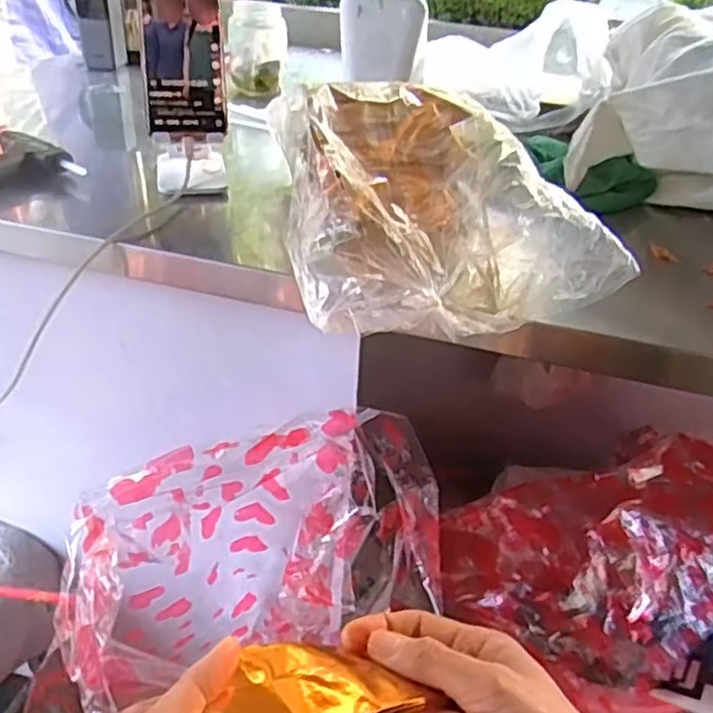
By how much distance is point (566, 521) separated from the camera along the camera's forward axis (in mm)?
968

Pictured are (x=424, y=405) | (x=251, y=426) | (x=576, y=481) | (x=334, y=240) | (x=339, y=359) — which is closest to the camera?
(x=334, y=240)

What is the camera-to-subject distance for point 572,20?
0.939 metres

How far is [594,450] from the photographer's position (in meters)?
1.301

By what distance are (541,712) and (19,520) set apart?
700 millimetres

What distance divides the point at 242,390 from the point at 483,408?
0.852 m

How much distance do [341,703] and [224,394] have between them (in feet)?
1.243

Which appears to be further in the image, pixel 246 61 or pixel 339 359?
pixel 246 61

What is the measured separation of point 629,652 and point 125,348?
707 mm

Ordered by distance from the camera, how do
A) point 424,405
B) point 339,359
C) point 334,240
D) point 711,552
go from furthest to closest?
point 424,405, point 711,552, point 339,359, point 334,240

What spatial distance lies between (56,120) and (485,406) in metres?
1.281

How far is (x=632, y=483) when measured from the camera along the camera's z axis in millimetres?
922

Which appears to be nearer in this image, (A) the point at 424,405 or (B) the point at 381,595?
(B) the point at 381,595

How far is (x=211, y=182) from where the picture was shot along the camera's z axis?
2.141 feet

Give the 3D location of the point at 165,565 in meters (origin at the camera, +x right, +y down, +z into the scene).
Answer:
(-0.163, 0.178, 0.597)

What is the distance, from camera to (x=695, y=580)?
0.854 m

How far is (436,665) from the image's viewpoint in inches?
12.17

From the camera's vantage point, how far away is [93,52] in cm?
100.9

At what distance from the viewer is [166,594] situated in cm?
61.9

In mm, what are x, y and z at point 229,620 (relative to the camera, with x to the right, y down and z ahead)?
(-134, 279, 739)

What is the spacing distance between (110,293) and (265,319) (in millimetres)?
142

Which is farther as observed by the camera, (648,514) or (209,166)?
(648,514)

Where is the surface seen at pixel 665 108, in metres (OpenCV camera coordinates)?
(0.255, -0.204, 0.578)
